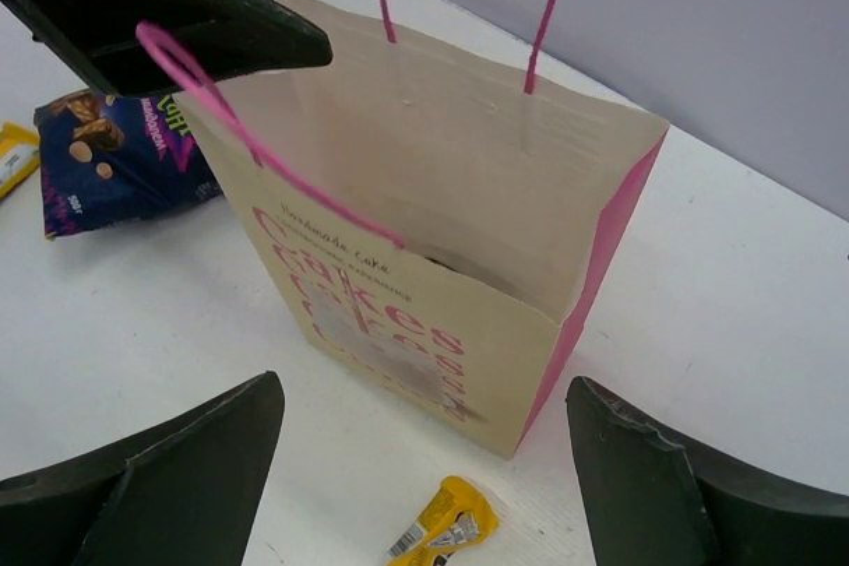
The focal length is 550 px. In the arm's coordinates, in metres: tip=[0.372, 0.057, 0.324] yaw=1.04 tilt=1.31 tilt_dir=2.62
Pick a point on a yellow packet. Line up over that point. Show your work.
Yellow packet: at (457, 519)
Going straight down, the gripper lands at: (453, 505)
Offset right in the picture: about 0.002 m
Offset up in the picture: about -0.010 m
Picture right, in the arm's axes = (cos(yaw), sin(yaw)) = (cos(1.04), sin(1.04)) = (0.506, 0.862)
Picture up, in the arm's axes = (-sin(yaw), cos(yaw)) = (-0.862, 0.506)
Move = offset right * picture right + offset up * picture up = 0.002 * (0.506, 0.862) + (-0.010) * (-0.862, 0.506) = (0.010, -0.003) m
New position = tip + move = (0.372, 0.057) + (0.010, -0.003) = (0.382, 0.054) m
Distance to move = sqrt(0.010^2 + (-0.003)^2) = 0.010 m
Lined up to begin with (within 0.02 m)? 0.010 < 0.02, so yes
